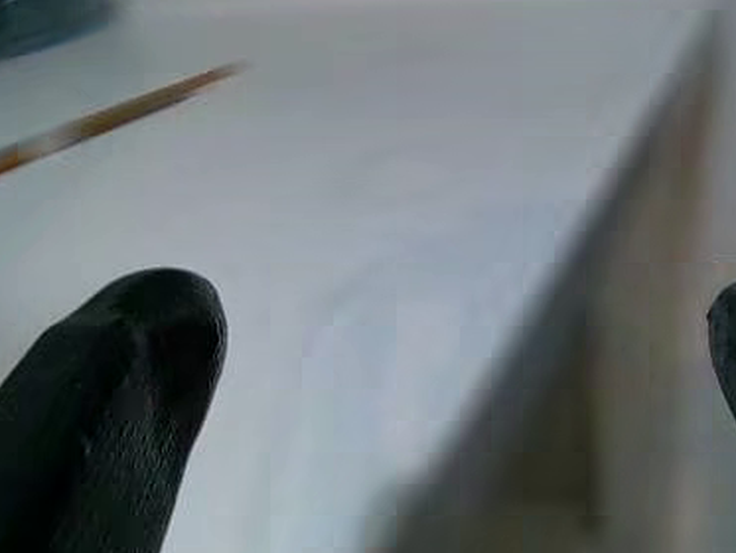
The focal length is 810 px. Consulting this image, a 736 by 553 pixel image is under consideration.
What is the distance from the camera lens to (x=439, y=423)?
21.0 cm

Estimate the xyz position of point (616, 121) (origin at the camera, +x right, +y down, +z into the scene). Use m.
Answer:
(0.103, -0.064, 0.323)

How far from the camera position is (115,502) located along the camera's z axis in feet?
0.240

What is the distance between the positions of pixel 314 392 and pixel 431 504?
0.049 metres

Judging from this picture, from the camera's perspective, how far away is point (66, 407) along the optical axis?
0.230ft

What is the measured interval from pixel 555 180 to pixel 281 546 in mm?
167

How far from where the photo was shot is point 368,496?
19.6 cm

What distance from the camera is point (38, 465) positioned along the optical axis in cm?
6.4

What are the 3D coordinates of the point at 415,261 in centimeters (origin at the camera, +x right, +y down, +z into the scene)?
(1.6, -0.5, 26.8)

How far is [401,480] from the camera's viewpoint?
197 mm

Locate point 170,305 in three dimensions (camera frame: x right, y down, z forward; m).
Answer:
(-0.022, 0.003, 0.091)

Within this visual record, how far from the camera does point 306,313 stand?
0.848 feet

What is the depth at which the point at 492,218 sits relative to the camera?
280 mm

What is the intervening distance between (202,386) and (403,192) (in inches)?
8.50

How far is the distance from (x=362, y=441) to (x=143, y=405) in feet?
0.441

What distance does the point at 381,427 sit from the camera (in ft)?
0.698

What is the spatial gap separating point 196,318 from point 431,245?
18.5 cm
